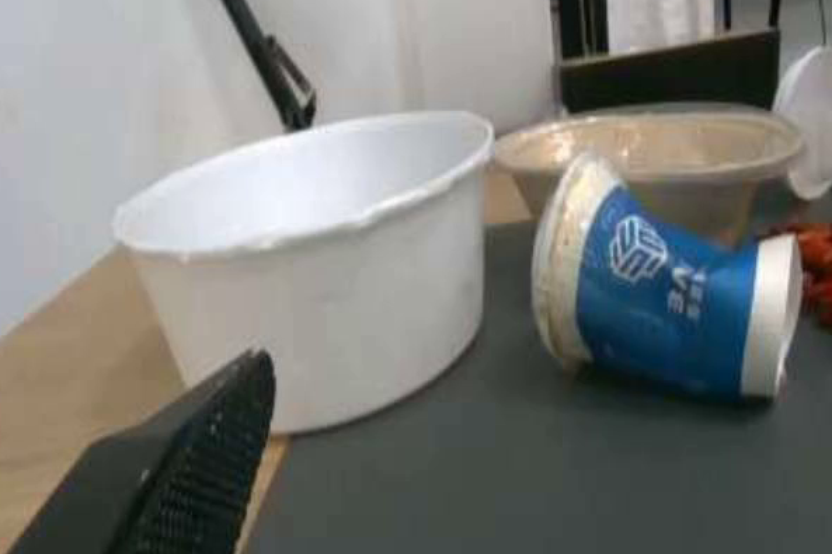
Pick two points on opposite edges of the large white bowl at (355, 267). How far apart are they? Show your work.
Actual size ≈ 18.2 cm
Opposite edges: (159, 321), (484, 232)
Size in the image = √((484 - 159)² + (321 - 232)²) = 337 px
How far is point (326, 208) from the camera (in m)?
0.527
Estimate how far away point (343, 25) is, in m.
0.811
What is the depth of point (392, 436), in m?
0.361
